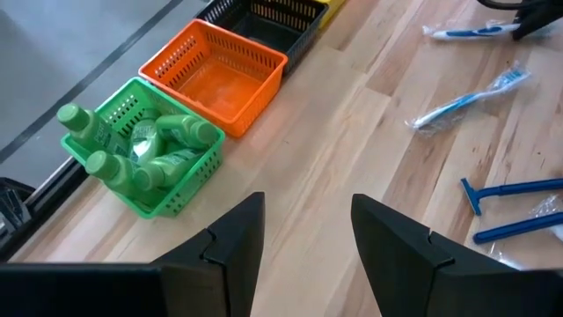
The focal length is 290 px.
1. Before grasping the green bin seen at (155, 204), should you move the gripper right? Write 1 for yes and 0 for no.
0
2. how much do we shift the wrist sideways to center the fingers on the orange bin seen at (215, 74)
Roughly is fine. Don't use digits.
eleven centimetres to the left
3. Teleop check: in the wrist view, should I jog up or down to line up with the orange bin seen at (215, 74), and how far? Roughly is fine. Don't use digits.
three centimetres up
4. If the hand keeps moving straight where it points, how far until the fingertips are level with the green bin seen at (155, 204)? Roughly is fine. Don't use digits.
sixteen centimetres
5. With 20 centimetres more along my pointing direction, would I still be short of the orange bin seen at (215, 74)? Write 1 for yes and 0 for no.
1
